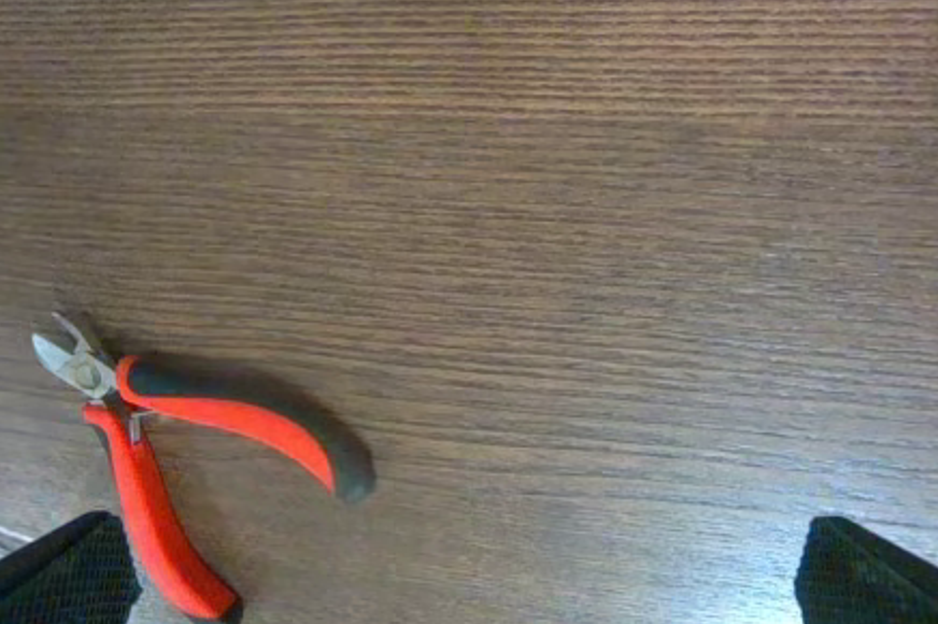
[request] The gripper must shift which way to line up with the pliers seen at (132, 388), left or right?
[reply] left
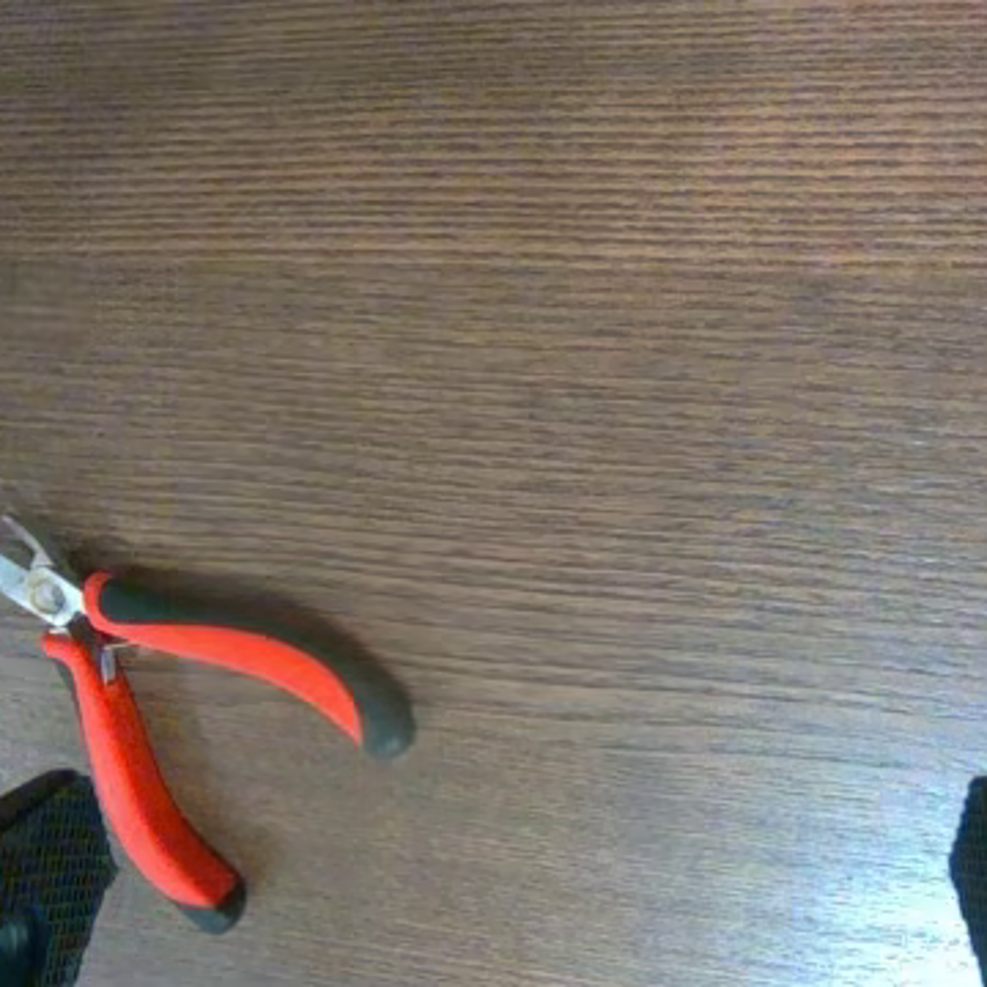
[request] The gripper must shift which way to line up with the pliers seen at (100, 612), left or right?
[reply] left
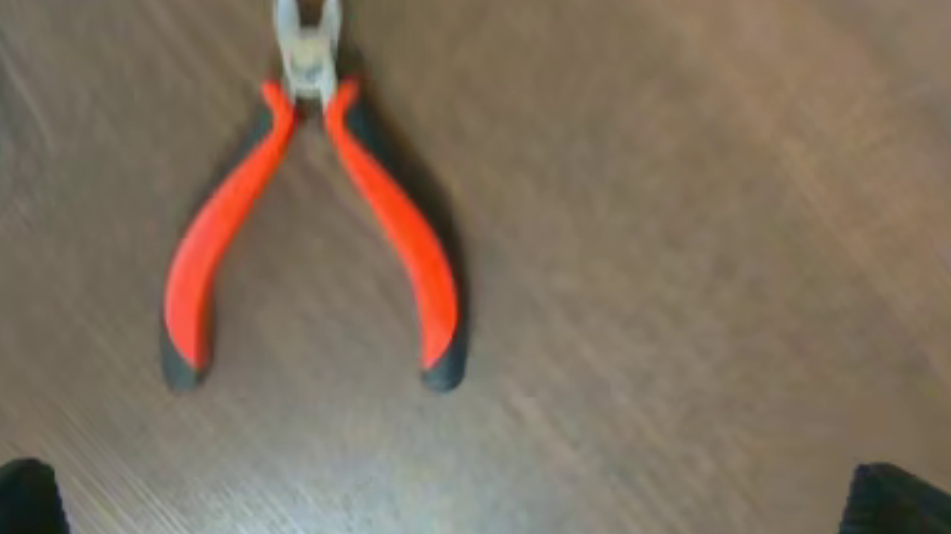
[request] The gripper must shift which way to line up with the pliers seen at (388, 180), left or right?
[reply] left
